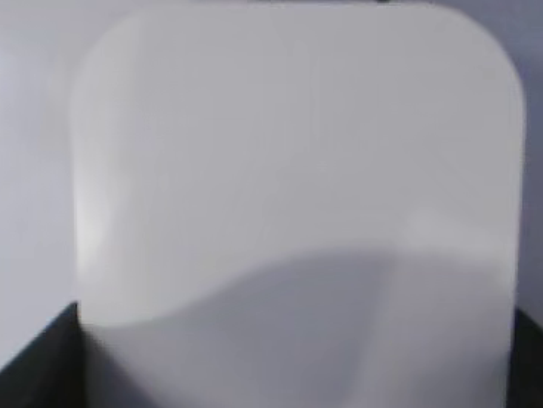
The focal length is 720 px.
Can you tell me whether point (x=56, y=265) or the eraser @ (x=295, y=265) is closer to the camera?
the eraser @ (x=295, y=265)

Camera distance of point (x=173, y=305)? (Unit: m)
about 0.103 meters

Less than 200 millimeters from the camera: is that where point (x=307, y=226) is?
yes

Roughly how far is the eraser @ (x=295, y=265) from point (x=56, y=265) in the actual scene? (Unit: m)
about 0.074 meters

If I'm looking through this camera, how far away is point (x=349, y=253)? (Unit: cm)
about 10.0 centimeters

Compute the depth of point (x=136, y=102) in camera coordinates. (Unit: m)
about 0.099 meters

